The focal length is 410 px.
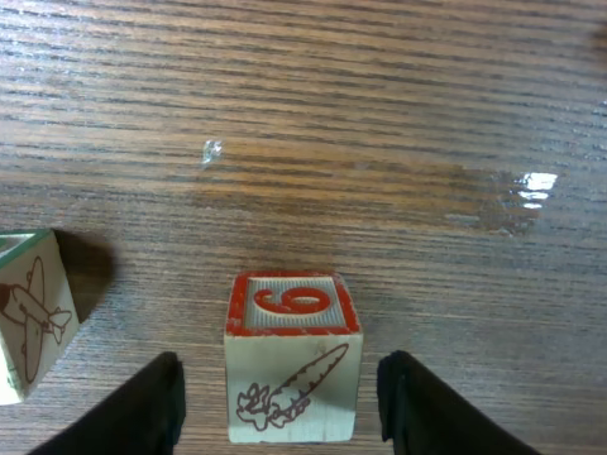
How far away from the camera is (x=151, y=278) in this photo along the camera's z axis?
11.1cm

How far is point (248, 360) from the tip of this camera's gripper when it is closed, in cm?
1.2

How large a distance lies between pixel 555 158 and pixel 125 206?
0.112 metres

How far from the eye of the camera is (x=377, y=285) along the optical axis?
0.385 feet

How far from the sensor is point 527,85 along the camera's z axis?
0.332ft

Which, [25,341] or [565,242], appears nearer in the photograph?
[25,341]

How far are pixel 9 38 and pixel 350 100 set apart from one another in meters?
0.079

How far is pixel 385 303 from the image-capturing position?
0.393 ft

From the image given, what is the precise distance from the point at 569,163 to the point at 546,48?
30 mm

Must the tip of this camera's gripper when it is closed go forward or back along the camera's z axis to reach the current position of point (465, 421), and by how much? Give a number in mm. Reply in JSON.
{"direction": "back", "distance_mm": 32}

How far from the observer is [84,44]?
9.0 centimetres

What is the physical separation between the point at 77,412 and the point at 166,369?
6.8 cm

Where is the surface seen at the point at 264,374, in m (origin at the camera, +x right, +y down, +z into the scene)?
(-0.008, 0.032, 0.088)

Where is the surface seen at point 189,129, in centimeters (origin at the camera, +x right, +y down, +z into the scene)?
(-2.8, -2.4, 9.9)

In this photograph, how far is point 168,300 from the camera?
0.374 ft

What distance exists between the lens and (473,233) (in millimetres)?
114

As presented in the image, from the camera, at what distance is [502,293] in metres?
0.121

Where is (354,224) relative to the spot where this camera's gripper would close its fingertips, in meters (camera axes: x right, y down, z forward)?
(0.018, -0.035, 0.015)

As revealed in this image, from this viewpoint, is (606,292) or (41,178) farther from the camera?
(606,292)

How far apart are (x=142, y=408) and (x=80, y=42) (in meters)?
0.079

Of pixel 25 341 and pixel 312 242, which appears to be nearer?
pixel 25 341

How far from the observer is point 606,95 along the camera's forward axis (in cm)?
10.4

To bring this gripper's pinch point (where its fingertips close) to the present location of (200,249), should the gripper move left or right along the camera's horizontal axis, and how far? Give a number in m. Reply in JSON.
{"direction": "left", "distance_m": 0.023}

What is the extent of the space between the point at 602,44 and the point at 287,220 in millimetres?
86

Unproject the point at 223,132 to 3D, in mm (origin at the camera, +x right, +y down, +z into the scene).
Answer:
(-20, -23, 99)
